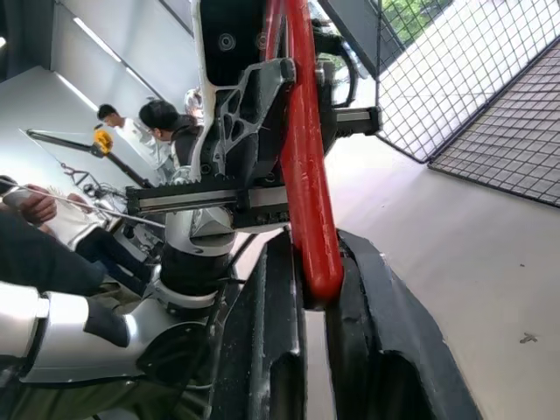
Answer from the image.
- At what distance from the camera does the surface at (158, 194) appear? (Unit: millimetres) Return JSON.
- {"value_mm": 129}
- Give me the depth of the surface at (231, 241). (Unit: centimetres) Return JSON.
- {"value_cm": 29.2}
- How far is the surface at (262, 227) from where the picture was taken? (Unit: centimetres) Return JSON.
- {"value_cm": 14.6}
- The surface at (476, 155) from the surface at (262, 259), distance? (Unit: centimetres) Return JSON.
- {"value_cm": 32.1}
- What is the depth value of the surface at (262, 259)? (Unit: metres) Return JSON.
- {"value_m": 0.079}
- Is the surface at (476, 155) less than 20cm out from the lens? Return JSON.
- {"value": false}
